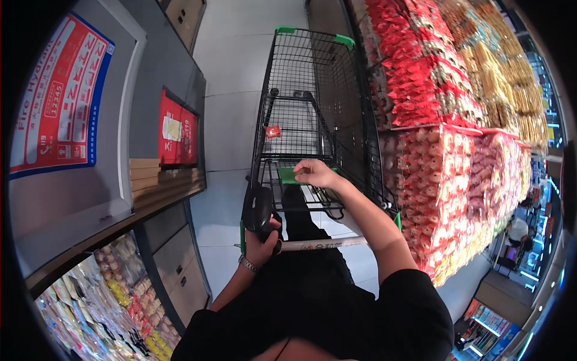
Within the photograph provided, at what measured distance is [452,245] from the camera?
0.416 metres

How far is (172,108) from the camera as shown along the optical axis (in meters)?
0.709

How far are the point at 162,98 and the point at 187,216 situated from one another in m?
0.872

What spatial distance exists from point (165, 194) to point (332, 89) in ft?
3.103

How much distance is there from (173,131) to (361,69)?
3.022ft

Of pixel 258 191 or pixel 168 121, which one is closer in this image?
pixel 258 191

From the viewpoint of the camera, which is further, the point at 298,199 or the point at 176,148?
the point at 298,199

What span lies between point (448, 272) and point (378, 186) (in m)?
0.462

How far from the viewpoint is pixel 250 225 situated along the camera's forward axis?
0.368m

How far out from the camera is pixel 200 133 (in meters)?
1.121

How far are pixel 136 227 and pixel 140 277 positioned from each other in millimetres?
234

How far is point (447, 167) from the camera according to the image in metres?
0.368

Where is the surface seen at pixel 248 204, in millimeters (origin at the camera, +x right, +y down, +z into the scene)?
(-93, 39, 393)

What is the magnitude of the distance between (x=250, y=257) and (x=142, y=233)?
2.173 feet

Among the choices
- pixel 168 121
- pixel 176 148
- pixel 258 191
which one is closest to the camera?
pixel 258 191

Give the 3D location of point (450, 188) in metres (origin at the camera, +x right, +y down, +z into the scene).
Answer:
(0.438, 0.004, 0.370)

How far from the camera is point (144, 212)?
469 millimetres

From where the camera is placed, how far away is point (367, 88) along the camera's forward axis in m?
0.655

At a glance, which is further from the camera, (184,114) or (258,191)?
(184,114)

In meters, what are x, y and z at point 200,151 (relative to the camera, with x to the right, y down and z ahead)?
(-0.633, -0.244, 1.163)

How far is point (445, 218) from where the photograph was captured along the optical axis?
37.5 centimetres

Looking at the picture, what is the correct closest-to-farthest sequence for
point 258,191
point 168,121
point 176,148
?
point 258,191
point 168,121
point 176,148

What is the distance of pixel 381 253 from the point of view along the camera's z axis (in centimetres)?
38.4
